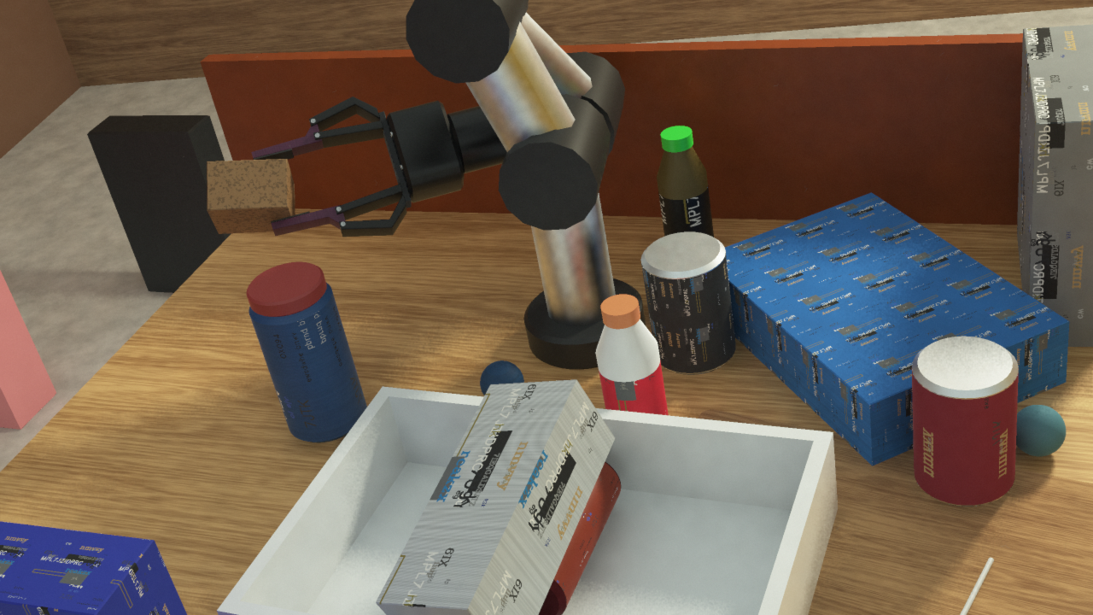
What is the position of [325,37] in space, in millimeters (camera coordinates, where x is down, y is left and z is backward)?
(-775, 633, -3809)

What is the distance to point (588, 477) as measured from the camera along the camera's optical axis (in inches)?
37.87

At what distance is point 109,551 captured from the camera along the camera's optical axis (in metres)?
0.715

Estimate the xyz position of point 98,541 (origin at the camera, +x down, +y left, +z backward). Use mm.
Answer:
(127, 244, -724)

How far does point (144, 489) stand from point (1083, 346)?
32.60 inches

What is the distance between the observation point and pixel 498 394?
0.992m

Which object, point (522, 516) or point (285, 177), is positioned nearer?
point (522, 516)

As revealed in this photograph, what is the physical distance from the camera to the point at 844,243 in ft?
3.980

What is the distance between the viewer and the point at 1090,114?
1027mm

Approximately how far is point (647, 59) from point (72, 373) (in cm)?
175.4

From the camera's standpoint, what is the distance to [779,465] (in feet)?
3.278

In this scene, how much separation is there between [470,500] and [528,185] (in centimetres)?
32.2

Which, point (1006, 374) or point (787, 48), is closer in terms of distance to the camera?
point (1006, 374)

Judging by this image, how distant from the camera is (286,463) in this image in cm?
118.3

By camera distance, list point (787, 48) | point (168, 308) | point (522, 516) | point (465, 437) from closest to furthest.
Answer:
point (522, 516)
point (465, 437)
point (787, 48)
point (168, 308)

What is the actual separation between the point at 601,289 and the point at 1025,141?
393 mm

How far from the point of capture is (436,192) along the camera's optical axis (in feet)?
4.120
